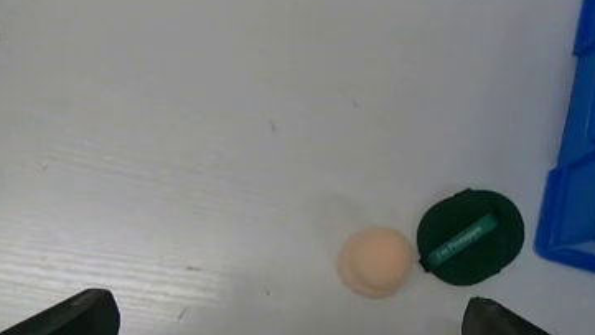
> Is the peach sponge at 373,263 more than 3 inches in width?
No.
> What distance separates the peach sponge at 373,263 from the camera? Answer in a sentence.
I'd say 14.5 inches.
